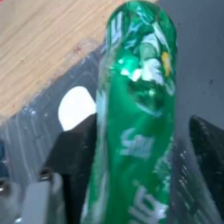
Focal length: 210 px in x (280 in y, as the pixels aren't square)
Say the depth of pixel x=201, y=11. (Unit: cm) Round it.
Roughly 20 cm.
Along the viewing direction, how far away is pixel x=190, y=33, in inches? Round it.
Roughly 8 in.
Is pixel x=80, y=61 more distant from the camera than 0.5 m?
No.
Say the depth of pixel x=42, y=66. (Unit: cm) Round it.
Roughly 27 cm.
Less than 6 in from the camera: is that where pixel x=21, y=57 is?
No.
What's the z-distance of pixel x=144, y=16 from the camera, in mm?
Roughly 116 mm.
